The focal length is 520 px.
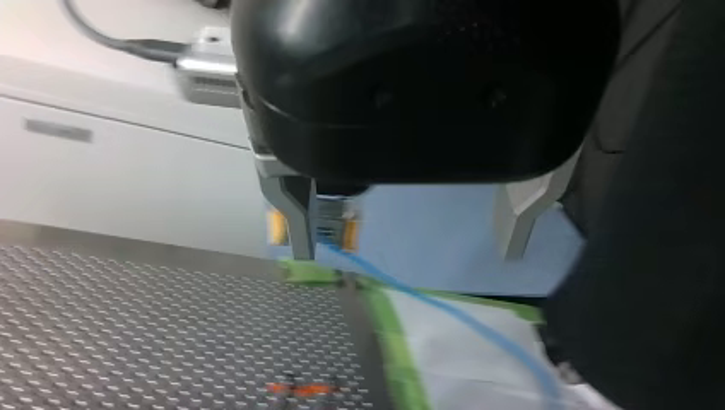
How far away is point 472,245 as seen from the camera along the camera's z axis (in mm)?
981

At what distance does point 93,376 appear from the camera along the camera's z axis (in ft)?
1.504

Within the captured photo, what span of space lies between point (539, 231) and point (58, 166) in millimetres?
988

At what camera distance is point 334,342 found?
61.7cm

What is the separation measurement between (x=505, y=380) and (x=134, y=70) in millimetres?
1072

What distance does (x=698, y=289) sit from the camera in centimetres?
65.7

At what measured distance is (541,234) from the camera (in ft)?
3.471

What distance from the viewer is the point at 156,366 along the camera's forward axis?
493mm

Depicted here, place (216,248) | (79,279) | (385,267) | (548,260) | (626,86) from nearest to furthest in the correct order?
(79,279) → (385,267) → (548,260) → (626,86) → (216,248)

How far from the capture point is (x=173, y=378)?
486 mm

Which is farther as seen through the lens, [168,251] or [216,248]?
[216,248]

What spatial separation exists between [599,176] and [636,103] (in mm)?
160

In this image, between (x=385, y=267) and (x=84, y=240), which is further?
(x=385, y=267)

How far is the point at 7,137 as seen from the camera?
101.2 centimetres

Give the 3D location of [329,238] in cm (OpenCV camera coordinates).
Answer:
(-2.9, 1.2, 37.9)

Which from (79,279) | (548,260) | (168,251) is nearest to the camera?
(79,279)

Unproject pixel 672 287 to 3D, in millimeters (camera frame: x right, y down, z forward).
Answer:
(396, 87, 679)

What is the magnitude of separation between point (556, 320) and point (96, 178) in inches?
37.00

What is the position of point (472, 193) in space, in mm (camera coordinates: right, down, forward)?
(226, -59, 1123)

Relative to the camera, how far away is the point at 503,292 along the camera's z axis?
90.0cm

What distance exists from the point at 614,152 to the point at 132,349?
95.6cm

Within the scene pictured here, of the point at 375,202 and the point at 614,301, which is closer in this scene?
the point at 614,301

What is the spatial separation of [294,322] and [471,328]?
277mm
